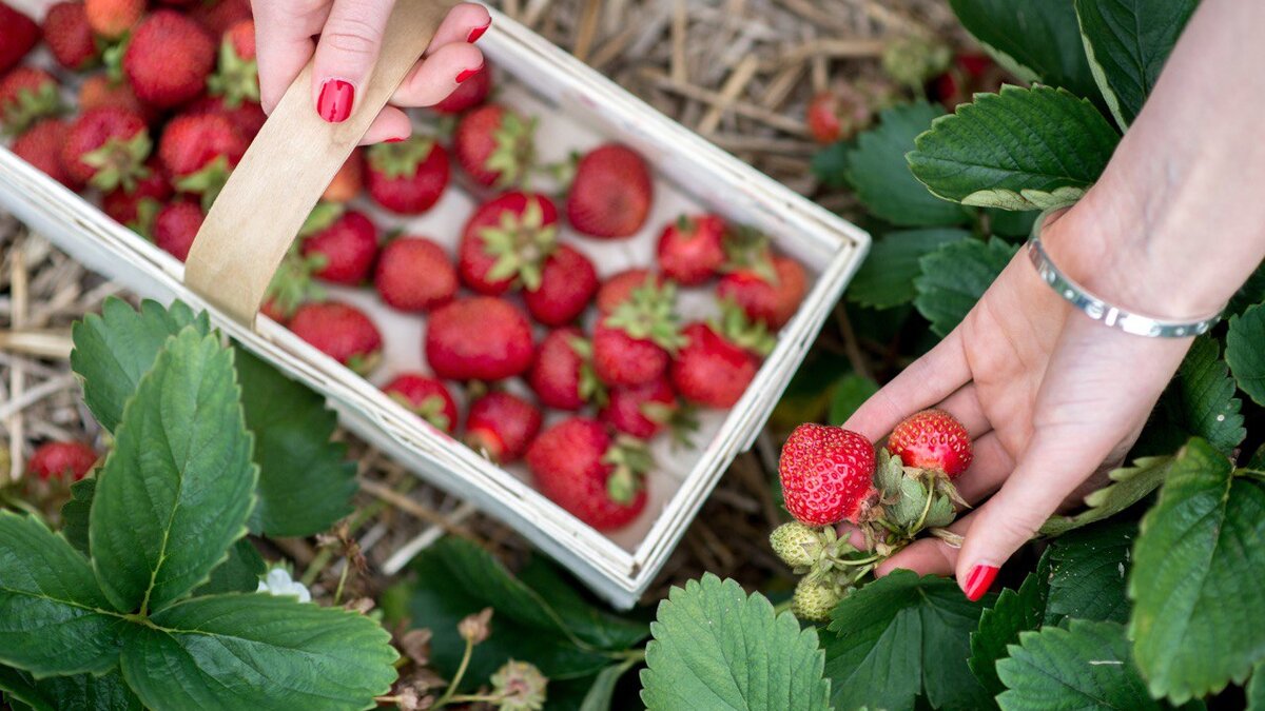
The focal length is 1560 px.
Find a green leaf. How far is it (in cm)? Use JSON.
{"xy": [172, 478], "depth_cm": 46.1}
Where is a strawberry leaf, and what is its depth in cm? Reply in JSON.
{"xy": [1014, 150], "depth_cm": 51.7}
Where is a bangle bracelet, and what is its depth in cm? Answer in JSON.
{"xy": [1103, 307], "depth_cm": 45.0}
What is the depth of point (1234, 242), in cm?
43.3
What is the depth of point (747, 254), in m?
0.652
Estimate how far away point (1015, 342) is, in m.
0.502
